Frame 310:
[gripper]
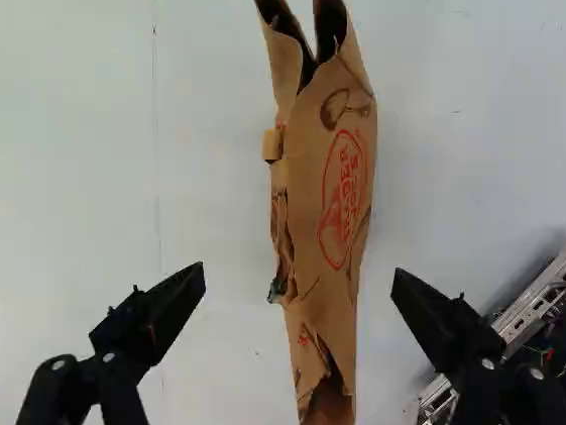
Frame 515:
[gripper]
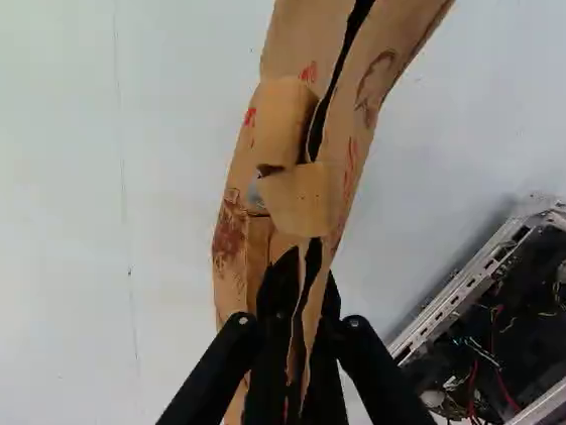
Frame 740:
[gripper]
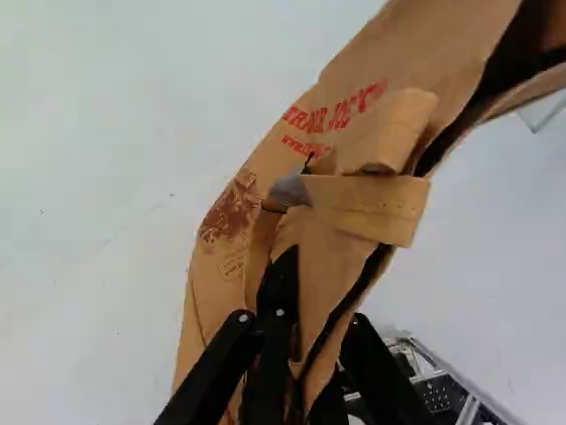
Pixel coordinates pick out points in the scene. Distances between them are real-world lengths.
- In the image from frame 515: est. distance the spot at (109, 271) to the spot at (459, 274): 84.0 centimeters
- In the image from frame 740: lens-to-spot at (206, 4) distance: 114.1 centimeters
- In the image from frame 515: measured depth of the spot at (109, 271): 64.5 centimeters
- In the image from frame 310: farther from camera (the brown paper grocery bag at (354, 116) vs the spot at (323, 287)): The brown paper grocery bag at (354, 116)
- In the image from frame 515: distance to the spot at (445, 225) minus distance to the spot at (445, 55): 8.8 centimeters
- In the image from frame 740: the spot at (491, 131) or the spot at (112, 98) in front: The spot at (491, 131)
